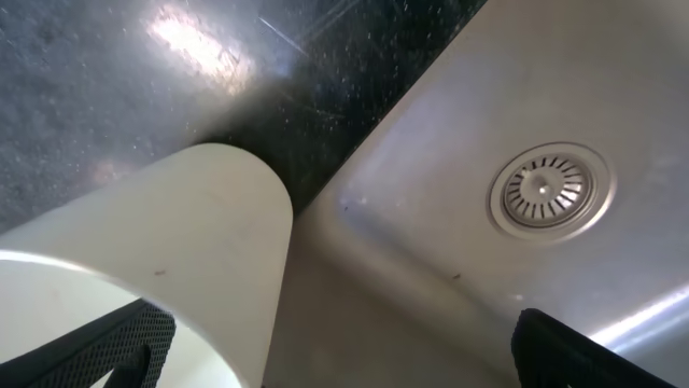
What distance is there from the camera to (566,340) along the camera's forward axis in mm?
78

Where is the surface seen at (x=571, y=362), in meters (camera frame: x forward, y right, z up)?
(0.075, 0.049, -0.036)

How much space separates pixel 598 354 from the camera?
0.236ft

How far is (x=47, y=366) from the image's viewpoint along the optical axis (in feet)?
0.199

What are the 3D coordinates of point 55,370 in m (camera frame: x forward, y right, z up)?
(0.060, -0.049, -0.030)

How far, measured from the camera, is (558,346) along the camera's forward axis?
0.262 ft

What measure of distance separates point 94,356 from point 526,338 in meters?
0.100

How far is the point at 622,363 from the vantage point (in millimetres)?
69

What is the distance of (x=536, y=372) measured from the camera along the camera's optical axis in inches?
3.48

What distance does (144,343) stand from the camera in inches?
3.36

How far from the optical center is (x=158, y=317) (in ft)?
0.299

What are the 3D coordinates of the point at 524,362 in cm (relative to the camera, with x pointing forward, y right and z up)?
(9.4, 4.9, -4.4)

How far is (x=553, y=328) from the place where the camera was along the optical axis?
8.4cm
